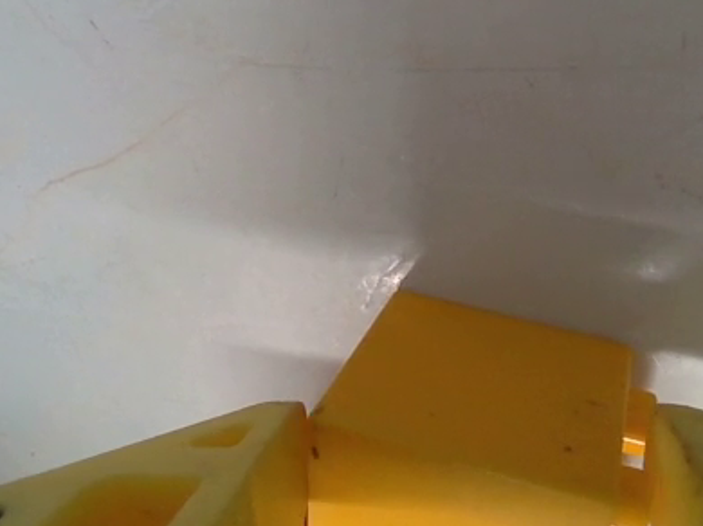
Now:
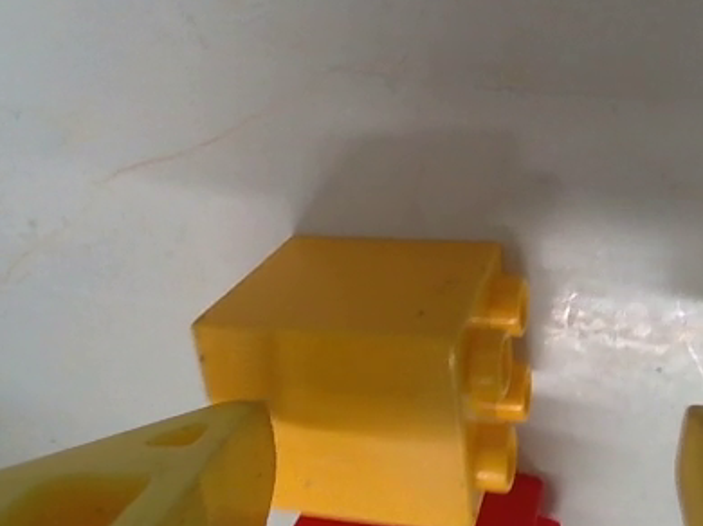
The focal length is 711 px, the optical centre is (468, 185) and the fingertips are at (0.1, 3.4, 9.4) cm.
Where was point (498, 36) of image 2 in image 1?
[399, 13]
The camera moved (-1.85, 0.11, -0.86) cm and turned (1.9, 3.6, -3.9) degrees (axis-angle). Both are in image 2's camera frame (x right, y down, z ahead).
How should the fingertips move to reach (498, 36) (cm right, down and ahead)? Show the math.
In image 1: (399, 13)
Lens distortion: small
Without the rotation = (399, 13) rotated by (-1.9, -3.6, 3.9) degrees = (365, 31)
Parallax in x = 365 - 498 = -133 px
Pixels from centre = 365 - 468 = -103 px
Depth = (focal length × move right - pixels from centre × move ahead) / parallax = (711 × (-1.85) - (-103) × (-0.86)) / (-133) = (-1315.35 - 88.58) / (-133) = -1403.93 / (-133) = 10.6 cm
Right of the camera = (x - centre x) × depth / focal length = (498 - 468) × 10.6 / 711 = 0.4 cm
Down from the camera = (y - centre y) × depth / focal length = (36 - 185) × 10.6 / 711 = -2.2 cm
From the fingertips = (right, down, depth) - fingertips = (0.4, -2.2, 10.6) - (0.1, 3.4, 9.4) = (0.3, -5.6, 1.2) cm
Between the fingers? no
